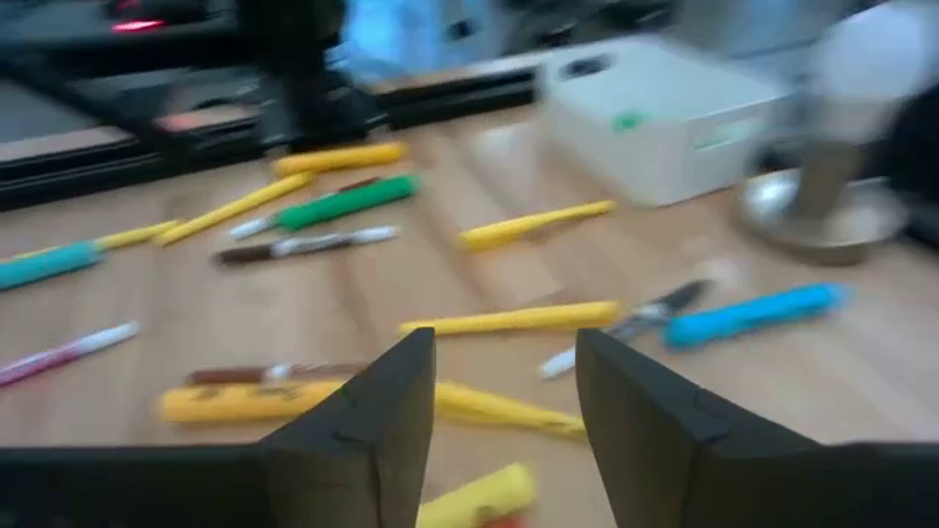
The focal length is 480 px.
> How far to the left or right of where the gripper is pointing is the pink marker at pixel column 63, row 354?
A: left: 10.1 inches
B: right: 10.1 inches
A
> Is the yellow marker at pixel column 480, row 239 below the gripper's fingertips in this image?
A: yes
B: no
B
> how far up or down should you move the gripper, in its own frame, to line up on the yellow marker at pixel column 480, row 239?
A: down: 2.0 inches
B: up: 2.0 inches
A
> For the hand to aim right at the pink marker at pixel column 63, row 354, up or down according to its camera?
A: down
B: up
A
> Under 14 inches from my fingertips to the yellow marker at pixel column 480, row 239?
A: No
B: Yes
B
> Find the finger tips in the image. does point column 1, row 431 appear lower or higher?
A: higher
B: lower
B
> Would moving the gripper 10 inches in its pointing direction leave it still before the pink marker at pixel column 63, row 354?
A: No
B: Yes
A
